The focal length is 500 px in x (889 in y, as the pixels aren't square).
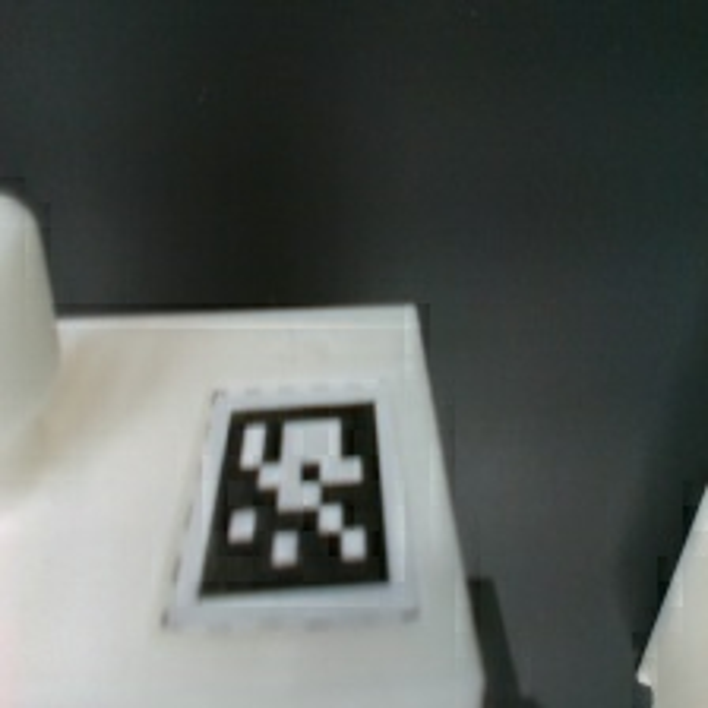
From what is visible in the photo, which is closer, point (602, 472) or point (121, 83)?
point (121, 83)

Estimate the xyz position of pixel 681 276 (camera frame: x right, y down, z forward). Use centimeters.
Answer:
(9.8, -1.2, 15.0)

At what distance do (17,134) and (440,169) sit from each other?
0.375ft

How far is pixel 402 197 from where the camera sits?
0.461ft

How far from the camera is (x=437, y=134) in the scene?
13.6 cm

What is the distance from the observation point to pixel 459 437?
16.0cm

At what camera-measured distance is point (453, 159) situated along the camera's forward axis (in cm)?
13.8

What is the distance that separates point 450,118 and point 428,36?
0.045 ft

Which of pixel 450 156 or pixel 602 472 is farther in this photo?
pixel 602 472

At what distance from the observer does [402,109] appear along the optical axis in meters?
0.134

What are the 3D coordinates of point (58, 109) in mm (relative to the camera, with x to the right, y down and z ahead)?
(-79, -36, 133)

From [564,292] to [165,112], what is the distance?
117 millimetres

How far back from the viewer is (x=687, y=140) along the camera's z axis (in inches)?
5.50

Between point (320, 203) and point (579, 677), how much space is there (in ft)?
0.455

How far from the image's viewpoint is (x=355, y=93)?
133 millimetres

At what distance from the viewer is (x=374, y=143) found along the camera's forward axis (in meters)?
0.137

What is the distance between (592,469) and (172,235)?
138 mm

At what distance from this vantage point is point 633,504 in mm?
167

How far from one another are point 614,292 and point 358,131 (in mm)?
82

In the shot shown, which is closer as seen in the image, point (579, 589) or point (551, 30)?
point (551, 30)

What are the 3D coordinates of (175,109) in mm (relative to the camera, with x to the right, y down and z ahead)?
(-48, -36, 133)
